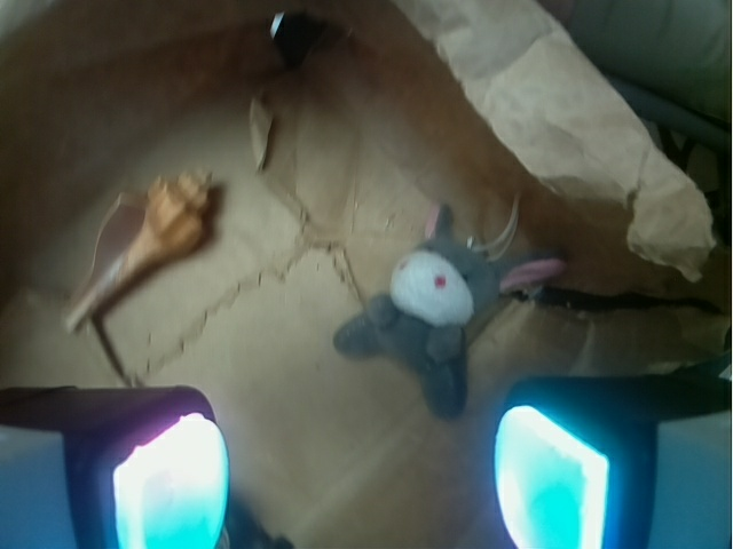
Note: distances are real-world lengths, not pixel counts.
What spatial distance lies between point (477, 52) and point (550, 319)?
0.378 ft

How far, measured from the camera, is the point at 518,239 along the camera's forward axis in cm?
16.8

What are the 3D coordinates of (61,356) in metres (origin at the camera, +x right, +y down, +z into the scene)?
(-0.133, 0.036, 0.167)

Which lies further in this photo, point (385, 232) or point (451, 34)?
point (385, 232)

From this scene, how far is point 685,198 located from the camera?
0.215 ft

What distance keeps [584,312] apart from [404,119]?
0.115 metres

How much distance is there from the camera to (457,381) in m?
0.142

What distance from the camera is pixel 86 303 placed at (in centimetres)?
16.2

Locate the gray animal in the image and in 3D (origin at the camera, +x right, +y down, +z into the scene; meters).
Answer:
(430, 312), at (0.030, 0.012, 0.140)

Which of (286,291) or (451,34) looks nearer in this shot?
(451,34)

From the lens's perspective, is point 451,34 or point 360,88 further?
point 360,88

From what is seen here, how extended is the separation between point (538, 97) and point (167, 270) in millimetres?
165

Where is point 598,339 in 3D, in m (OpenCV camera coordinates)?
(0.082, 0.020, 0.120)

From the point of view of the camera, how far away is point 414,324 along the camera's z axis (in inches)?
5.75

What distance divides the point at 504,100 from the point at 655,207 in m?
0.035

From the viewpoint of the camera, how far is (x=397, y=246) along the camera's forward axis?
0.188m

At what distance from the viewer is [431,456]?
174 mm

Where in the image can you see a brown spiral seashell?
(148, 233)

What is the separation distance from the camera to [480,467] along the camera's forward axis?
17.4 centimetres
